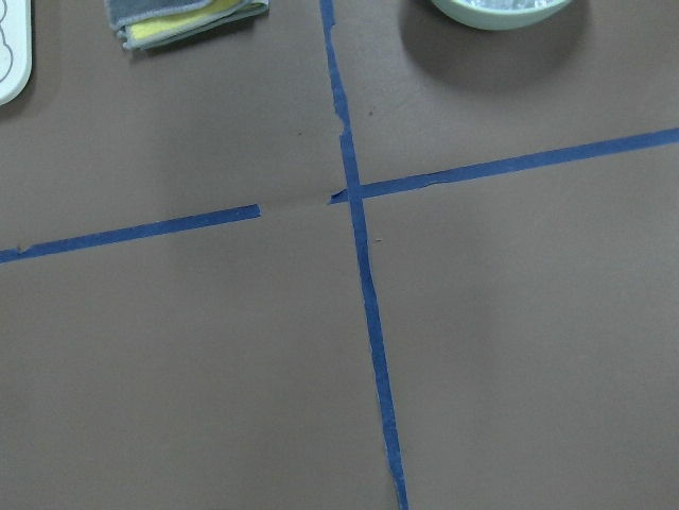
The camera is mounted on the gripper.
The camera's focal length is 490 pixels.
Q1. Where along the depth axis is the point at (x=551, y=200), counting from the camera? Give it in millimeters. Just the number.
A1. 345

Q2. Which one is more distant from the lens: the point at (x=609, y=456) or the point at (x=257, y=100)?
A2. point at (x=257, y=100)

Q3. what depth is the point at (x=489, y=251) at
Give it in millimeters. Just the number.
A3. 346

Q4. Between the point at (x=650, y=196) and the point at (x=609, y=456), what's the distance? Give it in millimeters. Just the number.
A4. 179

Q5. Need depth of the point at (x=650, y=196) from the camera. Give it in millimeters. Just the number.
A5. 339

